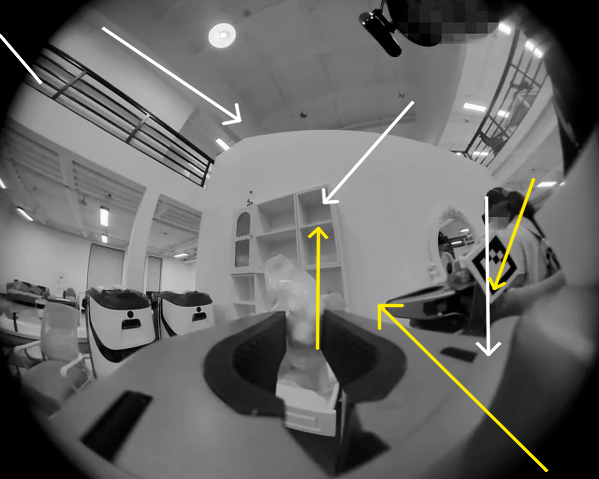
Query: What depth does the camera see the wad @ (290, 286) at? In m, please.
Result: 0.11 m
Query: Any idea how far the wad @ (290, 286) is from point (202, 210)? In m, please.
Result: 2.73 m
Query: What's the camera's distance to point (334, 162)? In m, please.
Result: 1.37 m
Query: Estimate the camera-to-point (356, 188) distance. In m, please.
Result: 1.23 m
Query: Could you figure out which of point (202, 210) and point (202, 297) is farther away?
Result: Point (202, 210)
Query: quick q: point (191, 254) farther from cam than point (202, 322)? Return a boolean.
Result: True
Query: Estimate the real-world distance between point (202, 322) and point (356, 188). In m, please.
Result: 2.02 m
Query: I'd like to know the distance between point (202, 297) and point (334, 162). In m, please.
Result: 2.03 m
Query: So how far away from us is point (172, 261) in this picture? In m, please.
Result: 4.04 m
